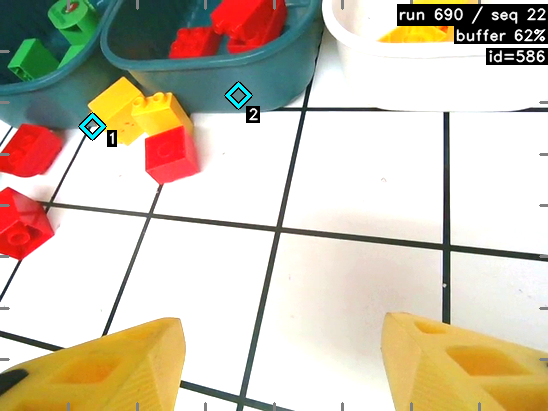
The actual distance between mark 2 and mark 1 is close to 157 mm.
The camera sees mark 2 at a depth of 243 mm.
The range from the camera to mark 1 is 309 mm.
